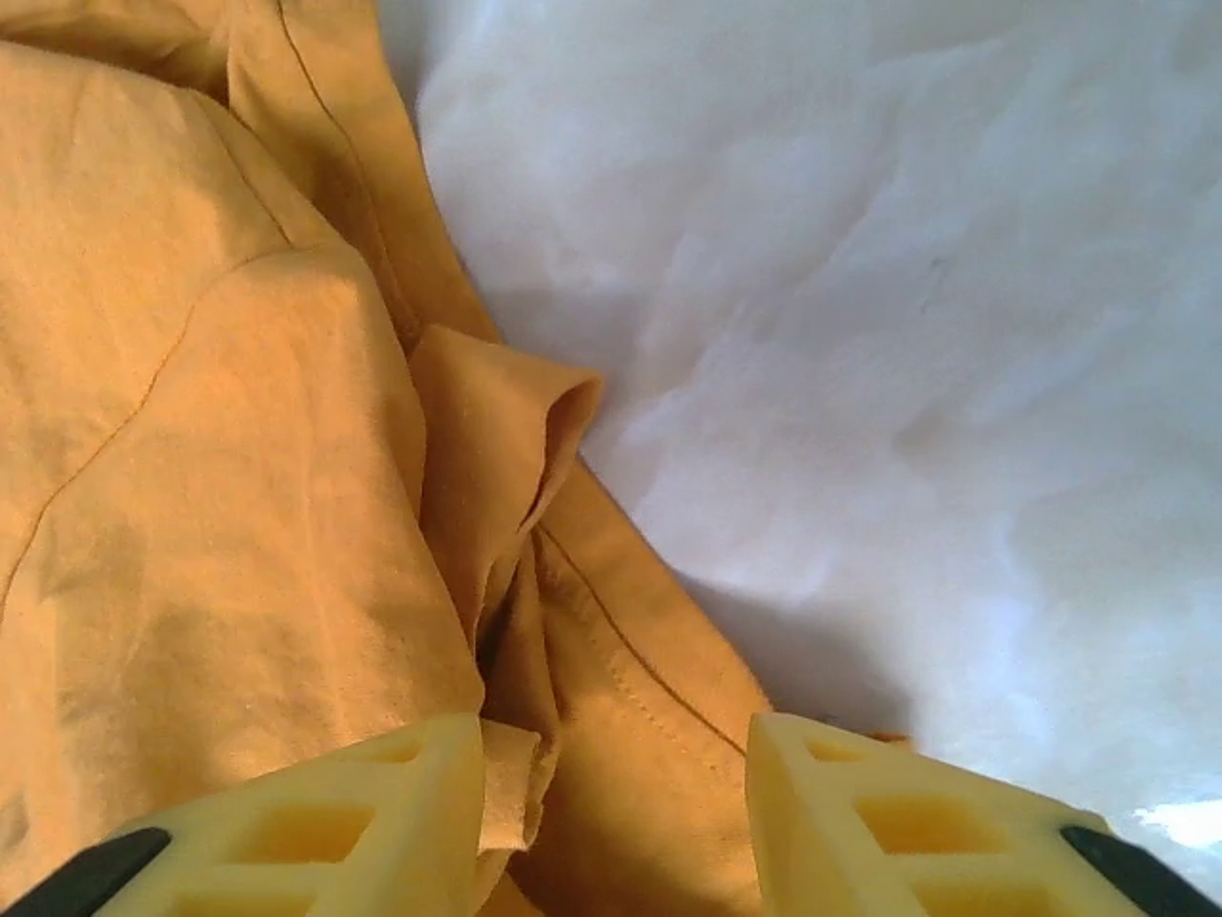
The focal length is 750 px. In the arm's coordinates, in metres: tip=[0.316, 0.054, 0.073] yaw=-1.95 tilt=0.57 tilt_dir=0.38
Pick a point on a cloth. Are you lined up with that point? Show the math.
Cloth: pixel (308, 524)
Going straight down, the gripper lands at: (741, 627)
Gap right in the picture ≈ -0.067 m
Gap up in the picture ≈ 0.023 m
Picture right, in the arm's axes = (cos(yaw), sin(yaw)) = (cos(-1.95), sin(-1.95)) = (-0.370, -0.929)
Picture up, in the arm's axes = (-sin(yaw), cos(yaw)) = (0.929, -0.370)
Move = gap right * picture right + gap up * picture up = -0.067 * (-0.370, -0.929) + 0.023 * (0.929, -0.370) = (0.046, 0.054) m
Target = tip + move = (0.316, 0.054) + (0.046, 0.054) = (0.362, 0.108) m
Distance to move = sqrt(0.046^2 + 0.054^2) = 0.071 m
Lined up (within 0.02 m)? 0.071 >= 0.02, so no
